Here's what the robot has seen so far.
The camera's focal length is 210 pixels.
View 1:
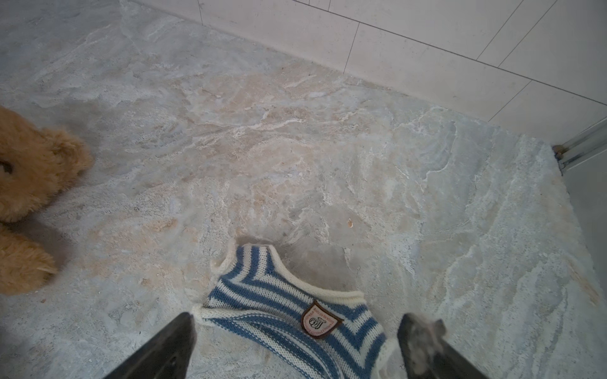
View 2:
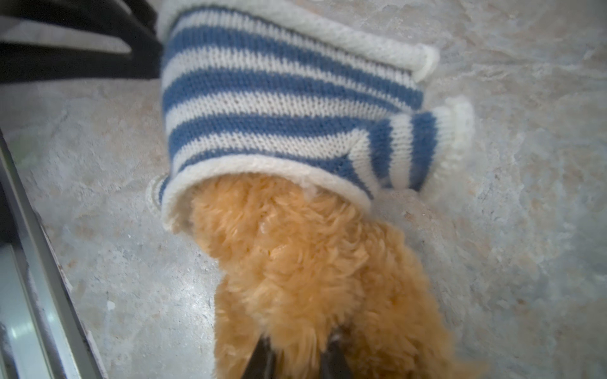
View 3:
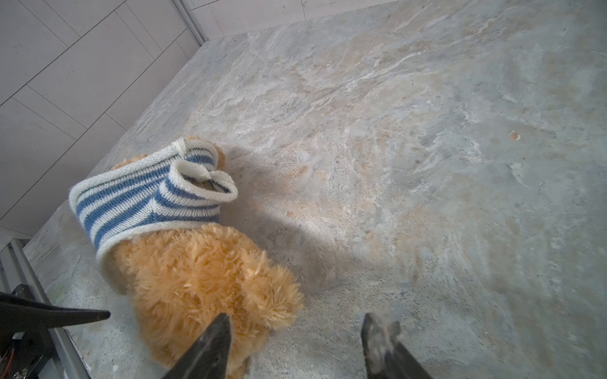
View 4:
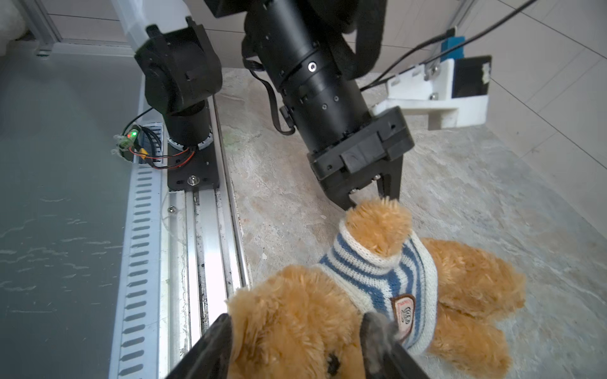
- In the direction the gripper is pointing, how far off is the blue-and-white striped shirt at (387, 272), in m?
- 0.061 m
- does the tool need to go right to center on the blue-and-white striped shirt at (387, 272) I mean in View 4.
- Yep
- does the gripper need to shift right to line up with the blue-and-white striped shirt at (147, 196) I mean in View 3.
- Nope
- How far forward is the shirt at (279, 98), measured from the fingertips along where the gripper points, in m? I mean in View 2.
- 0.023 m
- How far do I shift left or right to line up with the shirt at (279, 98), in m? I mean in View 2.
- Left by 0.004 m
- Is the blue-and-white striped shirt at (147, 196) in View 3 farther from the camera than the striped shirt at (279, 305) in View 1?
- Nope
